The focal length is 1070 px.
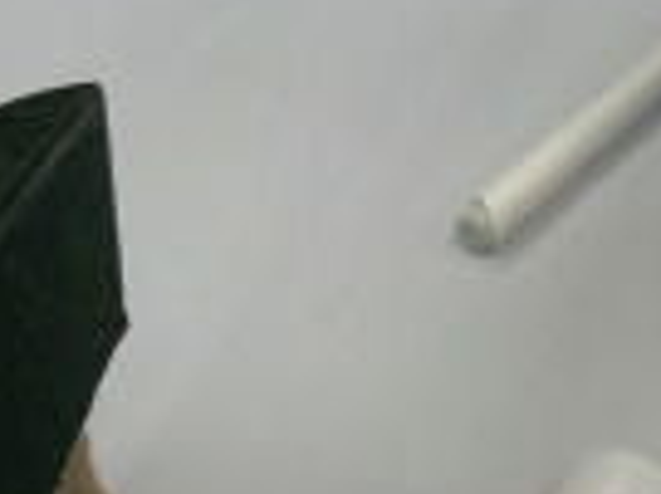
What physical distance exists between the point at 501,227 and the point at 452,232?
1.5 centimetres

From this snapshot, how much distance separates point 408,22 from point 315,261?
0.110 meters

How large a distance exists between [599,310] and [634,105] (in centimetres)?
7.0

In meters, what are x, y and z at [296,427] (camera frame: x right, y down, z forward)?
(-0.007, 0.038, 0.228)

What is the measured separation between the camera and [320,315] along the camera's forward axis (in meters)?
0.251

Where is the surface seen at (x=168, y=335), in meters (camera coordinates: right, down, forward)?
(-0.037, 0.020, 0.251)

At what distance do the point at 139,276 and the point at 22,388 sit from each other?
18.3 centimetres

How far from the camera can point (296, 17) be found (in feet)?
1.136

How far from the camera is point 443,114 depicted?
302 millimetres

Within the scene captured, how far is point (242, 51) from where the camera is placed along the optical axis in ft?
1.099

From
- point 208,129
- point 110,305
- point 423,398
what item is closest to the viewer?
point 110,305

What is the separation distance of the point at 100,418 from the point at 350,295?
0.208 ft

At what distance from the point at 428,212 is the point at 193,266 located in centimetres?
6.1

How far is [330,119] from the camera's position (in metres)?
0.305

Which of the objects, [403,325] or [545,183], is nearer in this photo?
[403,325]

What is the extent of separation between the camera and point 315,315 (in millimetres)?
251

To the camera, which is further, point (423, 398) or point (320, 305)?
point (320, 305)

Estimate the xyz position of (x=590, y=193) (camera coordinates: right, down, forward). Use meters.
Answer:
(0.067, -0.014, 0.272)

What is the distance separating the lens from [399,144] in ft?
0.964

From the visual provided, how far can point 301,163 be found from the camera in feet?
0.958

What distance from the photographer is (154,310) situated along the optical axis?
0.847 ft

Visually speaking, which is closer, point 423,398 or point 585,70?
point 423,398

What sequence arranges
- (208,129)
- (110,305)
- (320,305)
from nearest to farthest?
1. (110,305)
2. (320,305)
3. (208,129)
